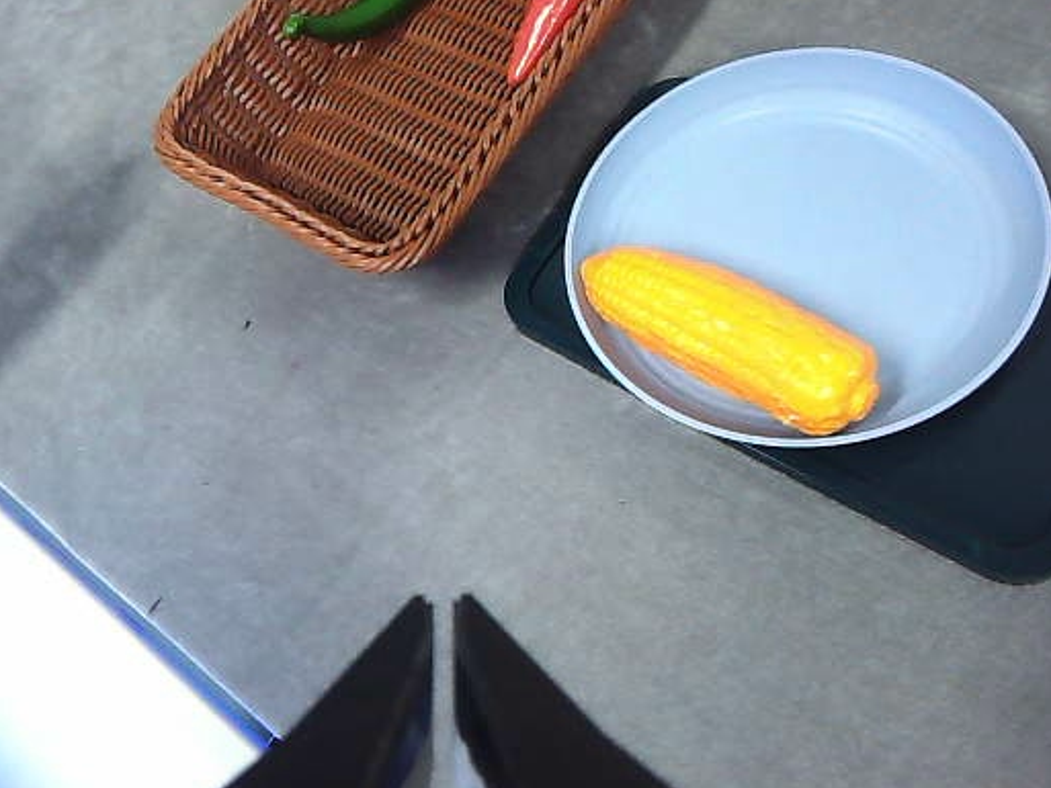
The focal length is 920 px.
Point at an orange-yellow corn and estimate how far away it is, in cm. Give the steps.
Pixel: (730, 338)
Opposite edges: (587, 259), (871, 405)
Size in pixels = √((871 - 587)² + (405 - 259)²) = 319 px
Real size ≈ 13.7 cm
Distance from the camera = focal length × real size / size in pixels = 920 × 13.7 / 319 = 39.5 cm
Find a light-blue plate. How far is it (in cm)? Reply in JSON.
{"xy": [834, 160], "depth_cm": 43.8}
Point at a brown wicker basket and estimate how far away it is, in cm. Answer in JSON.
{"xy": [359, 140], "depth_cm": 53.8}
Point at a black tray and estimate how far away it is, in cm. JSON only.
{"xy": [996, 506], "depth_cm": 36.5}
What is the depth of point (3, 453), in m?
0.536
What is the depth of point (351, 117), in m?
0.546
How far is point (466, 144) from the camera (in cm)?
51.3
